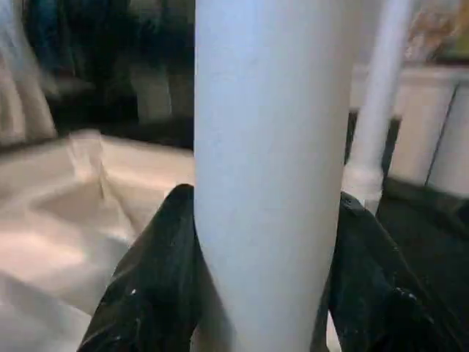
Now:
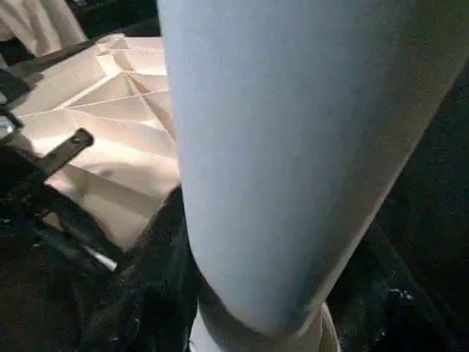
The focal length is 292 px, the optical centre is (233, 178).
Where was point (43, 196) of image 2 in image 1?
out of view
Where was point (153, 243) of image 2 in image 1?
on the gripper
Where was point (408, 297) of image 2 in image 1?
on the gripper
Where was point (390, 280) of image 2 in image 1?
on the gripper
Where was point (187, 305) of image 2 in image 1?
on the gripper
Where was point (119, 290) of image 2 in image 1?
on the gripper
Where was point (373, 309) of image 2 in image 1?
on the gripper
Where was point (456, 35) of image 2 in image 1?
on the gripper
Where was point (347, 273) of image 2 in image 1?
on the gripper
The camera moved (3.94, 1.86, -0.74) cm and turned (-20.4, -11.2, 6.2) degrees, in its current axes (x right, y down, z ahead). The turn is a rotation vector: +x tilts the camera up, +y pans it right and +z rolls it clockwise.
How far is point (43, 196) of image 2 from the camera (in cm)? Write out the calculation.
Match in image 1: out of view, so can't triangulate
Depth ~ 19.9 cm
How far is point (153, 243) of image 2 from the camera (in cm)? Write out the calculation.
Match in image 1: it moves with the camera, so can't triangulate
Depth ~ 7.1 cm
